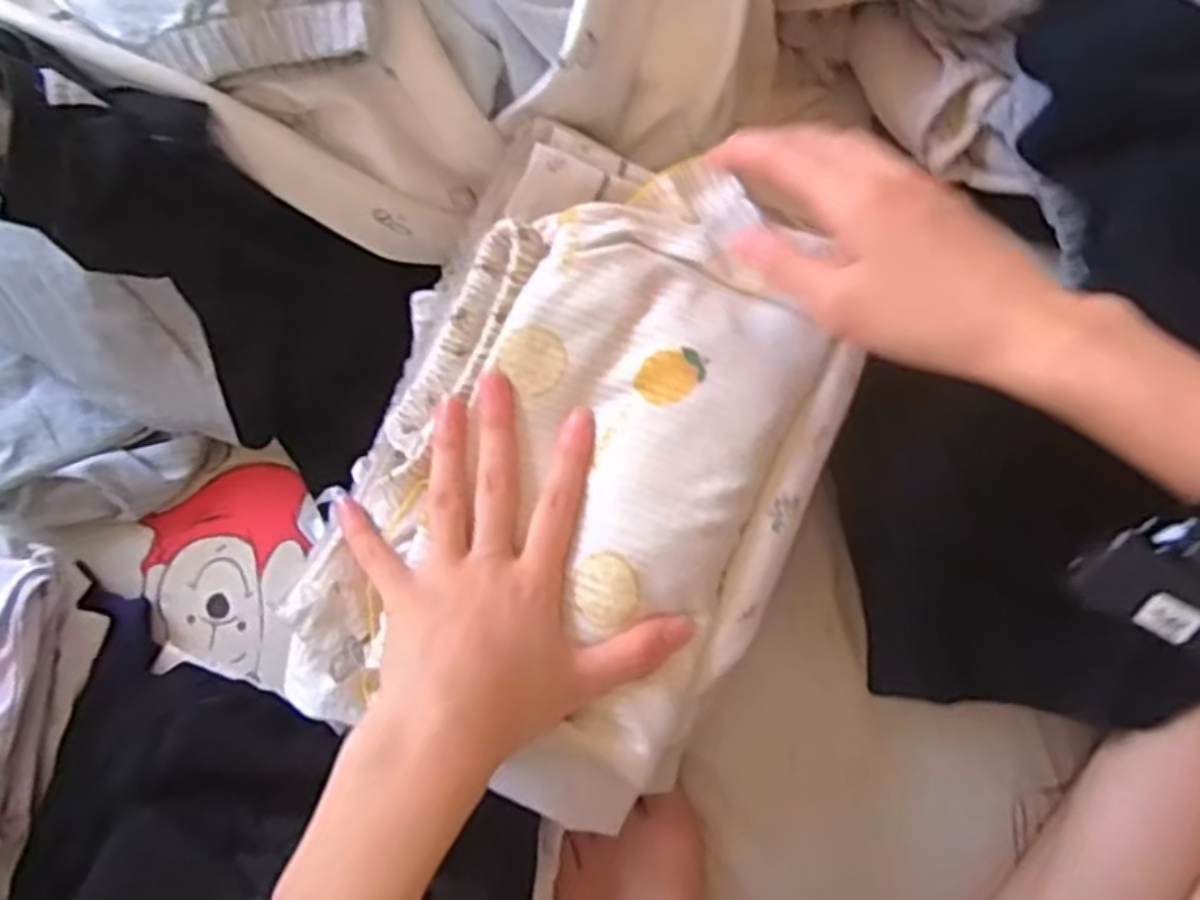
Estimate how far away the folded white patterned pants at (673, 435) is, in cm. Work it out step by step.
Edge pixels: (754, 207), (496, 785)
True span ≈ 28.8 cm
Span in pixels = √((754 − 496)² + (785 − 207)²) = 633 px
Focal length ≈ 890 px
Distance = focal length × true span ÷ span in pixels = 890 × 28.8 ÷ 633 = 40.5 cm
